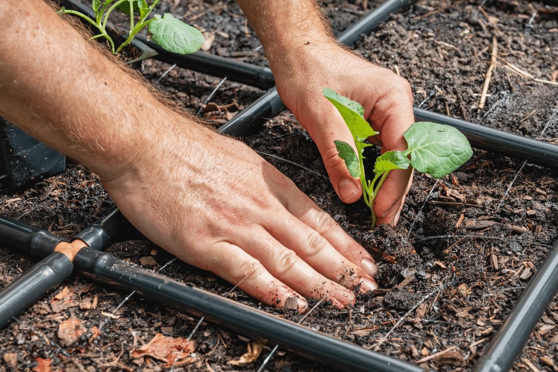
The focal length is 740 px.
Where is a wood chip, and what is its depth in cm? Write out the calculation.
Location: (436, 355)
Edges: (416, 363), (455, 346)
Size in the image = sqrt((455 - 416)**2 + (363 - 346)**2) = 43 px
True size ~ 2.6 cm
Depth = focal length * true size / size in the image = 740 * 2.6 / 43 = 44.7 cm
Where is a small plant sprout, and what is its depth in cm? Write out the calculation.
Location: (418, 154)
Edges: (335, 140), (469, 158)
Size in the image = sqrt((469 - 335)**2 + (158 - 140)**2) = 135 px
True size ~ 9.1 cm
Depth = focal length * true size / size in the image = 740 * 9.1 / 135 = 49.9 cm
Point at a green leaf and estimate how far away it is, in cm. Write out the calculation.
Location: (436, 148)
Edges: (405, 139), (471, 157)
Size in the image = sqrt((471 - 405)**2 + (157 - 139)**2) = 68 px
True size ~ 4.6 cm
Depth = focal length * true size / size in the image = 740 * 4.6 / 68 = 50.1 cm
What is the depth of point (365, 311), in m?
0.502
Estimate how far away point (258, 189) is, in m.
0.538
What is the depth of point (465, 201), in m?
0.571
